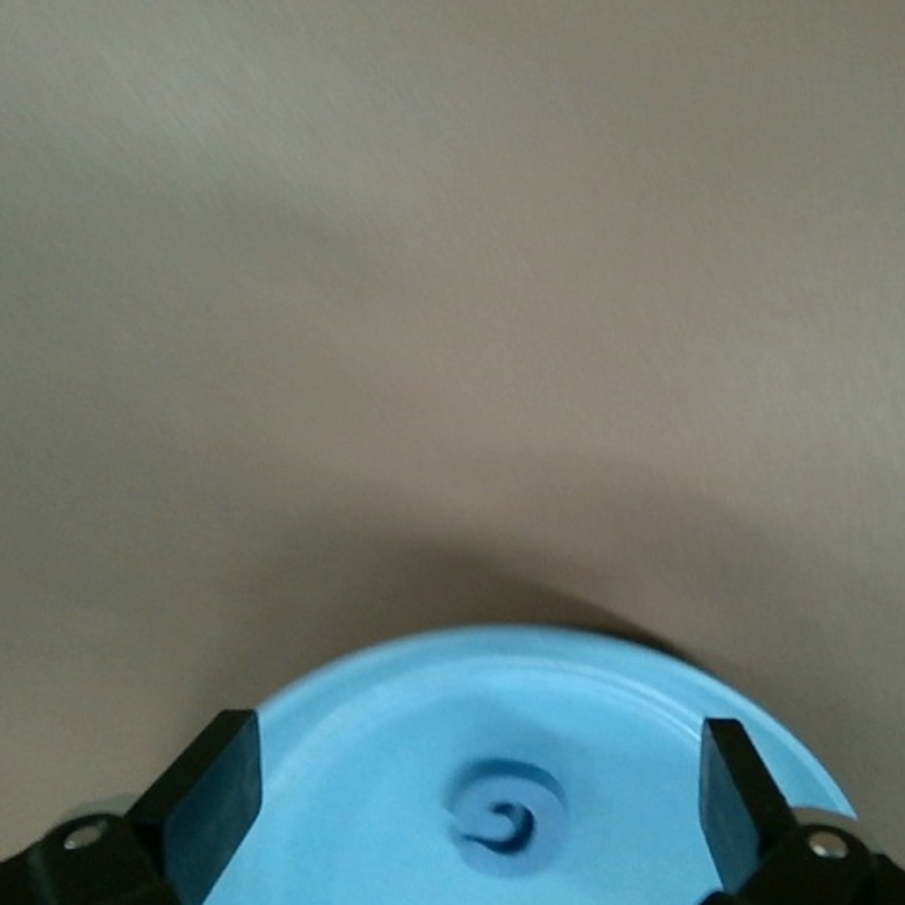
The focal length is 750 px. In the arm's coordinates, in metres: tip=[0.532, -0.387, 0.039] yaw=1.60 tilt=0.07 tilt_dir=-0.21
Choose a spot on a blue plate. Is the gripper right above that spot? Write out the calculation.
Blue plate: pixel (504, 772)
Where the gripper would land: (492, 682)
Gap right in the image ~ 0.003 m
Gap up in the image ~ -0.026 m
Image right, in the arm's axes = (cos(yaw), sin(yaw)) = (cos(1.60), sin(1.60)) = (-0.029, 1.000)
Image up, in the arm's axes = (-sin(yaw), cos(yaw)) = (-1.000, -0.029)
Move = gap right * image right + gap up * image up = 0.003 * (-0.029, 1.000) + (-0.026) * (-1.000, -0.029) = (0.026, 0.004) m
New position = tip + move = (0.532, -0.387) + (0.026, 0.004) = (0.558, -0.383) m
Length of the move = sqrt(0.026**2 + 0.004**2) = 0.026 m
Lined up (within 0.02 m)? 0.026 >= 0.02, so no
